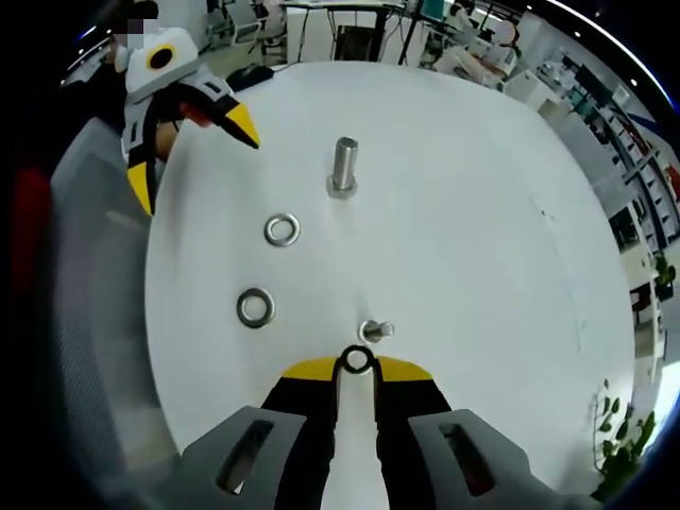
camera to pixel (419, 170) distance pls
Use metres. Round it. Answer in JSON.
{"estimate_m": 0.26}
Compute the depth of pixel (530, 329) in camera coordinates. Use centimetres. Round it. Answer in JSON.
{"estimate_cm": 21}
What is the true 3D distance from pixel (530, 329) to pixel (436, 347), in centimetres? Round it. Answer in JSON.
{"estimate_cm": 15}
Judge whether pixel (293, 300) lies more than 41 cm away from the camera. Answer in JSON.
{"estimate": false}
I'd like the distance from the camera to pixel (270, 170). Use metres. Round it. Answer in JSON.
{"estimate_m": 0.24}
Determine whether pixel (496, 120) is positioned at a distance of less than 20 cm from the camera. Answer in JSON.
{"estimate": false}
